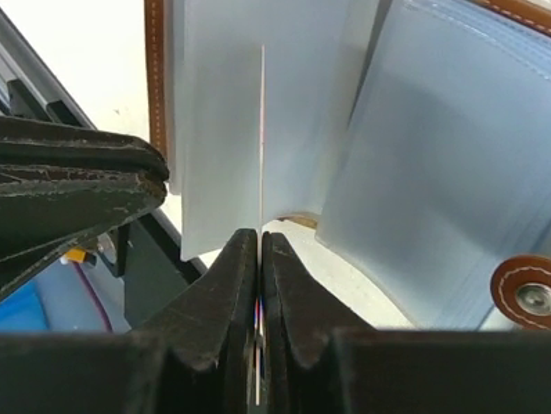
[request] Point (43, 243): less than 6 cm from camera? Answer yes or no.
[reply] No
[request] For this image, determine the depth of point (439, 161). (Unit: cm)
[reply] About 15.5 cm.
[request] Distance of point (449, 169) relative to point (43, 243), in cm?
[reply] 11.0 cm or so.
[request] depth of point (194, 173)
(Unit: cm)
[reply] I'd estimate 17.0 cm.
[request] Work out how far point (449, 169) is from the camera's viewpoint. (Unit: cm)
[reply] 15.4 cm.
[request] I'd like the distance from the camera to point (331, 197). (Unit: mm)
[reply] Depth: 195 mm.
